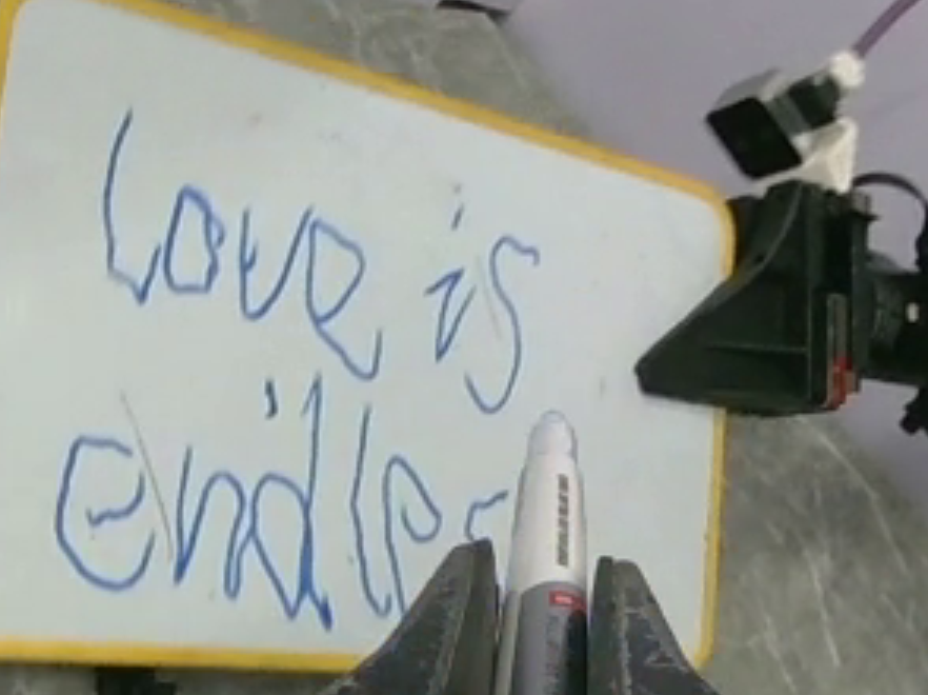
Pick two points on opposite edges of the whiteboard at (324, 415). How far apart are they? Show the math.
Actual size ~ 20.7 cm
Endpoints: (307, 664), (349, 68)
Size in the image = sqrt((349 - 307)**2 + (664 - 68)**2) = 597 px
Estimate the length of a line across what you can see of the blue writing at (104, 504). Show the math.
Actual size ~ 4.6 cm
Endpoints: (104, 437), (104, 589)
Size in the image = 589 - 437 = 152 px
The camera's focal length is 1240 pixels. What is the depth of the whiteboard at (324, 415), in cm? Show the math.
Distance from the camera = focal length * actual size / size in the image = 1240 * 20.7 / 597 = 43.0 cm
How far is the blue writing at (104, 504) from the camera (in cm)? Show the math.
Distance from the camera = focal length * actual size / size in the image = 1240 * 4.6 / 152 = 37.5 cm
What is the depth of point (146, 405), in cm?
38.8
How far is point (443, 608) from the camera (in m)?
0.120
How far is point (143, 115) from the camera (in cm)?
39.2
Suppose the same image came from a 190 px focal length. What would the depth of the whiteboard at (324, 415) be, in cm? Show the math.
Distance from the camera = focal length * actual size / size in the image = 190 * 20.7 / 597 = 6.6 cm
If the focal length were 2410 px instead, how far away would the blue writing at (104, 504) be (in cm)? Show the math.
Distance from the camera = focal length * actual size / size in the image = 2410 * 4.6 / 152 = 72.9 cm
